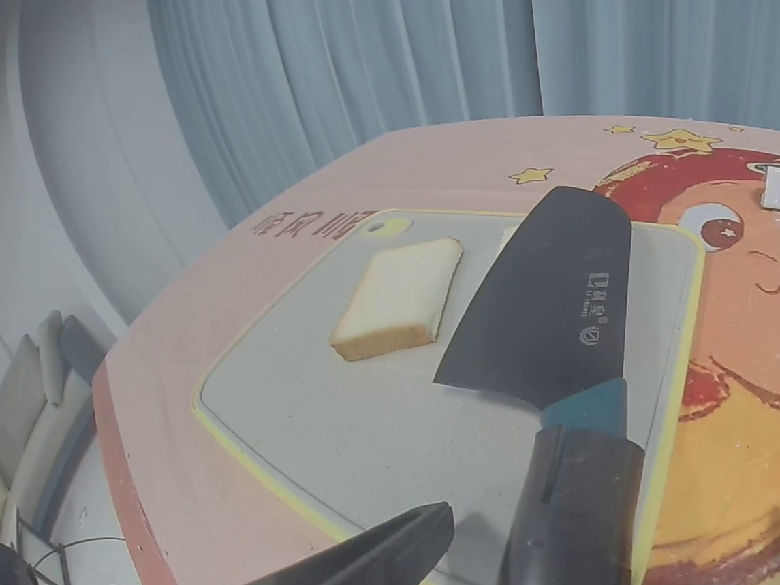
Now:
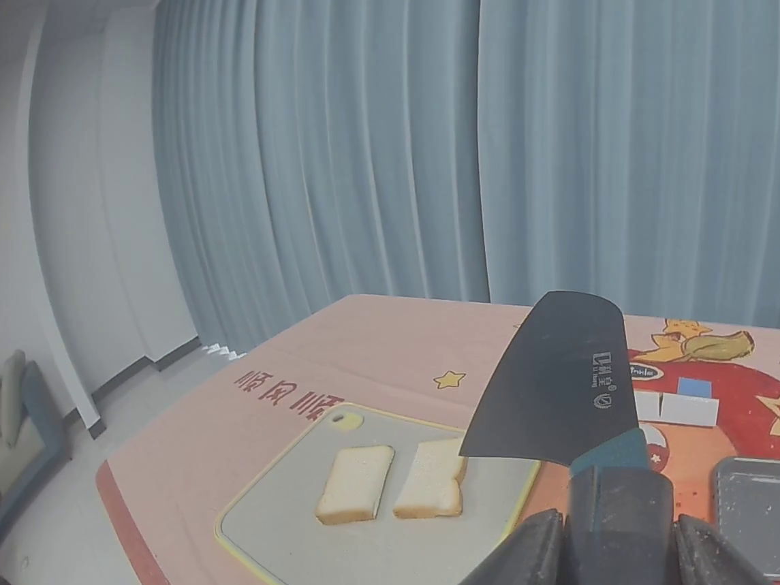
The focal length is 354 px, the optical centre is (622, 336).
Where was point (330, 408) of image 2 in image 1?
[365, 220]
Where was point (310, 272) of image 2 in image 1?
[342, 146]
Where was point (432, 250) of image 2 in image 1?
[477, 97]
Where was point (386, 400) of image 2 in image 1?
[444, 202]
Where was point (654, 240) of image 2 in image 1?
[742, 75]
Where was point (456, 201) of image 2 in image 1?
[503, 35]
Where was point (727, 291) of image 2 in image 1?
out of view
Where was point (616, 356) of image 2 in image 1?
moved
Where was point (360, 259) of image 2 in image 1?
[395, 121]
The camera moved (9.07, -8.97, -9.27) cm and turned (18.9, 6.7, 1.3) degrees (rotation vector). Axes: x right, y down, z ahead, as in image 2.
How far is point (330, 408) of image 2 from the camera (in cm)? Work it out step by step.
Same point in image 1: (365, 220)
Lens distortion: too large to triangulate
Depth ~ 31.7 cm
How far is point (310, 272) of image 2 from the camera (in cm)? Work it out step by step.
Same point in image 1: (342, 146)
Lens distortion: too large to triangulate
Depth ~ 127.7 cm
